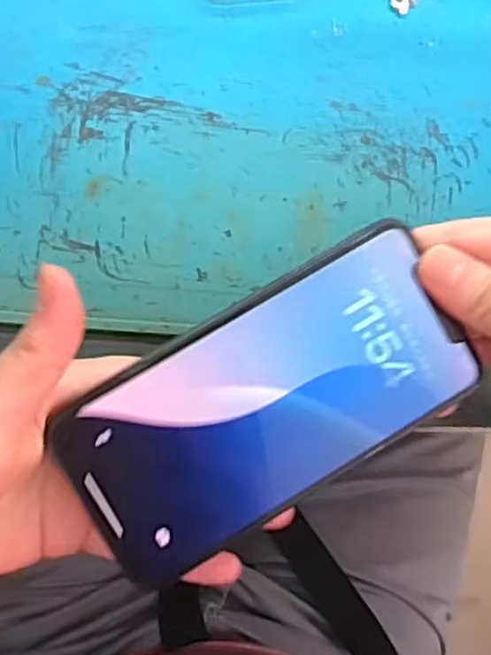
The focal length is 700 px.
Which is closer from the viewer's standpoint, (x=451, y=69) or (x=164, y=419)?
(x=164, y=419)

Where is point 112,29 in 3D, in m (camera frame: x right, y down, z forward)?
(-0.063, -0.143, 0.330)

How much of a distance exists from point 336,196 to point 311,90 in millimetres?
54

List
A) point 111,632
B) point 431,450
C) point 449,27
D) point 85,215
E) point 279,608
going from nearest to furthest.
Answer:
1. point 85,215
2. point 449,27
3. point 111,632
4. point 279,608
5. point 431,450

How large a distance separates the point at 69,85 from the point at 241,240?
109 mm

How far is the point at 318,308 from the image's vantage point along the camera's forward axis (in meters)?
0.258

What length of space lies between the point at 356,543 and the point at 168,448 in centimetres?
36.5

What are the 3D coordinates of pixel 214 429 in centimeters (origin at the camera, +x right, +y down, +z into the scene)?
(-1.1, 3.7, 25.6)

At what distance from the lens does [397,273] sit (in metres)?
0.262

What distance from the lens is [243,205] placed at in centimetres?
32.9

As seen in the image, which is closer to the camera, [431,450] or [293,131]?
[293,131]

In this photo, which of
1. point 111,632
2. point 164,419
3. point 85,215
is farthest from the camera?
point 111,632

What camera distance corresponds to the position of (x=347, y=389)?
0.262 meters

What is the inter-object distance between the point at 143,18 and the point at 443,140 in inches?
6.23

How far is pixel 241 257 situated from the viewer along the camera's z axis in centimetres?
32.5

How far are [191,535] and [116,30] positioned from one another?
234mm

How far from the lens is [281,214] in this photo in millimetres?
330

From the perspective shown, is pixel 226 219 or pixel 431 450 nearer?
pixel 226 219

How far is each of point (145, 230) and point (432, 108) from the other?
15.5 cm

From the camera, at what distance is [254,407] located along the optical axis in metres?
0.257

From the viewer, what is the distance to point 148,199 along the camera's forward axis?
0.323 metres

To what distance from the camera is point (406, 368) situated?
26.5cm

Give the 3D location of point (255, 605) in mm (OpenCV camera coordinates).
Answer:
(7, 208, 527)
